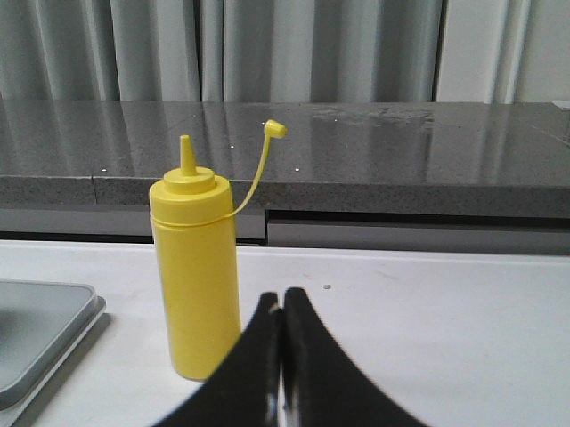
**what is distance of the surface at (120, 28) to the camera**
111.1 centimetres

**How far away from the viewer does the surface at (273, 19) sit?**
112.9 centimetres

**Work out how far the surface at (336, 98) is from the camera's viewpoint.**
118.8 centimetres

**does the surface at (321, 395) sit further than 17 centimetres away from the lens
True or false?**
False

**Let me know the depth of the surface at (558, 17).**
100.8 centimetres

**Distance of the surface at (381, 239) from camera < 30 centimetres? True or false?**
False

